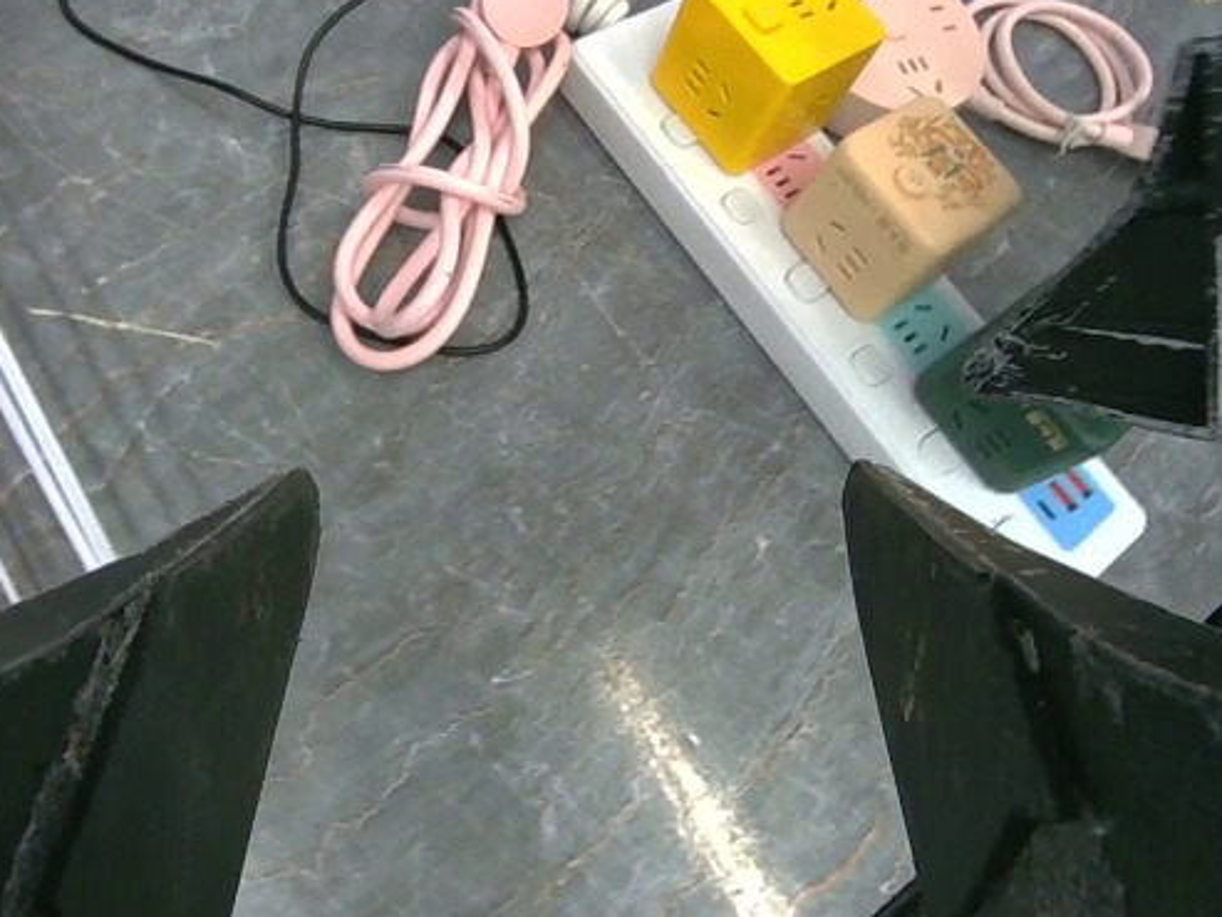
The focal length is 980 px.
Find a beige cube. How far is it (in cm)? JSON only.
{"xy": [910, 189], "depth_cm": 33.9}
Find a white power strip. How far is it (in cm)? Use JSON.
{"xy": [843, 365], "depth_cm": 38.0}
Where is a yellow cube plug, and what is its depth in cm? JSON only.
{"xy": [772, 40], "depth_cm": 35.9}
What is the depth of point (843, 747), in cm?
35.0
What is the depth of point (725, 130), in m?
0.391
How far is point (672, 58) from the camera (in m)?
0.394
